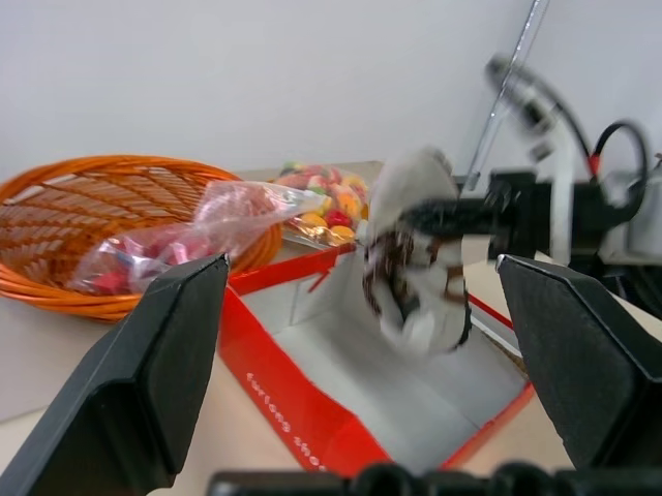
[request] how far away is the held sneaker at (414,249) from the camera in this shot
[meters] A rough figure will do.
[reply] Estimated at 0.27 metres.
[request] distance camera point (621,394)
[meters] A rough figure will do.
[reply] Roughly 0.06 metres from the viewpoint.
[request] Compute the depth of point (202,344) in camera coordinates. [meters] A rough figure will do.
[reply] The depth is 0.08 metres.
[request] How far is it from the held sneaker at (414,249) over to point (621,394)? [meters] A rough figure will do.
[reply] approx 0.21 metres
